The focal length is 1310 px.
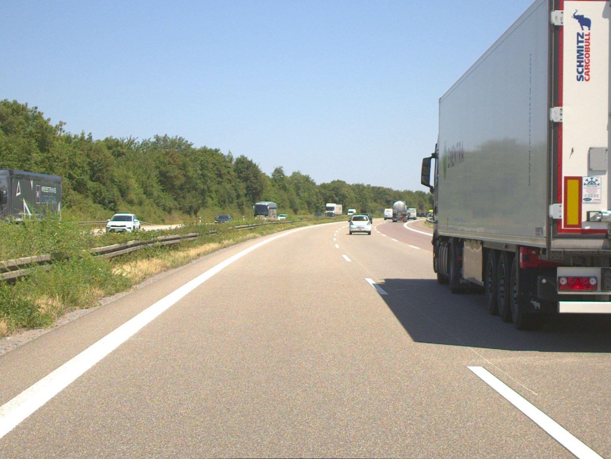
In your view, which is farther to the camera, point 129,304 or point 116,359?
point 129,304

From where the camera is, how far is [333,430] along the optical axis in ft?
29.9

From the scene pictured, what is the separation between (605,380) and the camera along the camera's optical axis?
502 inches

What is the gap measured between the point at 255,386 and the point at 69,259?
1405 centimetres

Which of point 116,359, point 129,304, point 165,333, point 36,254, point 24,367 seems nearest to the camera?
point 24,367

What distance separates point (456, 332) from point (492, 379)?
4885 mm

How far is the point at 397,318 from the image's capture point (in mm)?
19270

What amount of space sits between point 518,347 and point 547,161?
218cm

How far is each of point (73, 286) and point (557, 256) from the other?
933cm

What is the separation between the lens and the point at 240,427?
931cm

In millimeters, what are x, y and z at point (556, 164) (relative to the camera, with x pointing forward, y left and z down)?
(14534, -2784, -716)

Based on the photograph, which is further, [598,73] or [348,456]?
[598,73]

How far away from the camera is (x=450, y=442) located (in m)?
8.81

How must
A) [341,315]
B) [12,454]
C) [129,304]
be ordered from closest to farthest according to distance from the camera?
[12,454] < [341,315] < [129,304]

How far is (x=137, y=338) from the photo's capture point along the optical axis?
1556 centimetres

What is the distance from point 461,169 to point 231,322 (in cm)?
869

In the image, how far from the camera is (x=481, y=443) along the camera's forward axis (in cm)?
884

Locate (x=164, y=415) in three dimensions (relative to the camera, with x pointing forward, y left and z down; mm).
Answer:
(9841, 1066, 1385)

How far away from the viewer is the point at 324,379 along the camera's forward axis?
1206 centimetres

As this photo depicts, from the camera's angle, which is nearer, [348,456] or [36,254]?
[348,456]

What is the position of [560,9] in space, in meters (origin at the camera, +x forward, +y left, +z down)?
(14.52, -2.82, -2.42)

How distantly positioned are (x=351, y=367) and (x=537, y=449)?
4.53m

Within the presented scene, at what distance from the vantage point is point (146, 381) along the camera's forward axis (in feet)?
38.7
